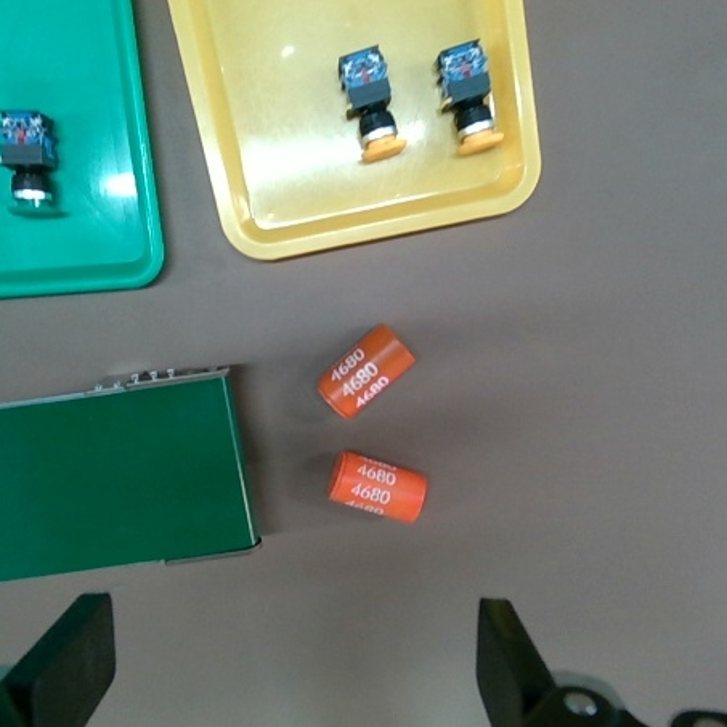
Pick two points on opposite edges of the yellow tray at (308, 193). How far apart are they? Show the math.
True size ≈ 26.7 cm
Edges: (199, 133), (533, 93)
Size in pixels = √((533 − 199)² + (133 − 93)²) = 336 px
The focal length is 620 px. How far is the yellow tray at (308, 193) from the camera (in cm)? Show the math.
Depth = focal length × true size / size in pixels = 620 × 26.7 / 336 = 49.3 cm
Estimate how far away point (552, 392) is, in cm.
57.9
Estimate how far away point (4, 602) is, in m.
0.610
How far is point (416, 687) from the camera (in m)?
0.651
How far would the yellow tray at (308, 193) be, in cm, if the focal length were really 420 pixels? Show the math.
Depth = focal length × true size / size in pixels = 420 × 26.7 / 336 = 33.4 cm
